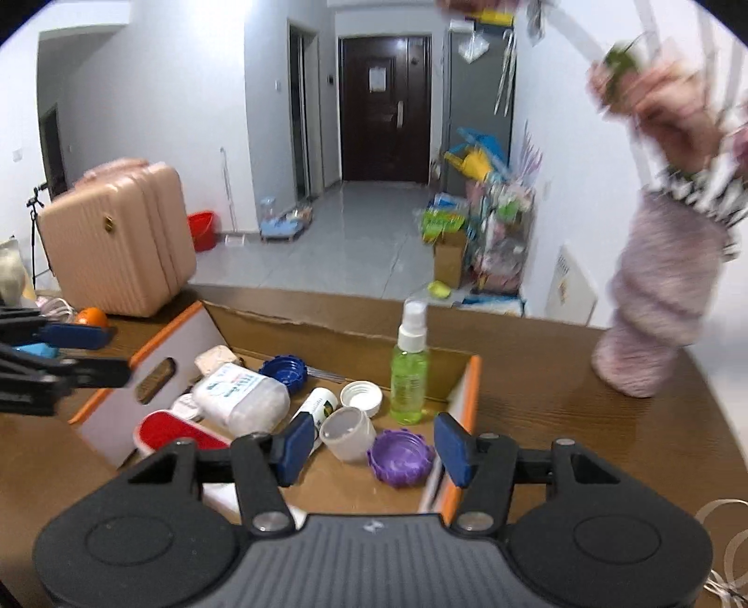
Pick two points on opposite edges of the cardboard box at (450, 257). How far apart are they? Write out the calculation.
Actual size ≈ 17.7 cm
Edge pixels: (434, 255), (463, 260)
Size in pixels = √((463 - 434)² + (260 - 255)²) = 29 px
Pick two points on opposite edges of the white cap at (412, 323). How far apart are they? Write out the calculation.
Actual size ≈ 4.3 cm
Edge pixels: (411, 352), (414, 300)
Size in pixels = √((414 - 411)² + (352 - 300)²) = 52 px
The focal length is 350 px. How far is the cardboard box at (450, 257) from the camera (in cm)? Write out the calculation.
Depth = focal length · actual size / size in pixels = 350 · 17.7 / 29 = 213.6 cm
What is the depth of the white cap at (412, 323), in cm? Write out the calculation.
Depth = focal length · actual size / size in pixels = 350 · 4.3 / 52 = 28.9 cm
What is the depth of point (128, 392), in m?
0.291
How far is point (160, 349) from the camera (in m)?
0.336
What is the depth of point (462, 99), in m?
2.205
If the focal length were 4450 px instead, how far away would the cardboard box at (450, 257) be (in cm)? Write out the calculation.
Depth = focal length · actual size / size in pixels = 4450 · 17.7 / 29 = 2716.0 cm
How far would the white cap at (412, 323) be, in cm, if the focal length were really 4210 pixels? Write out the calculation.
Depth = focal length · actual size / size in pixels = 4210 · 4.3 / 52 = 348.1 cm
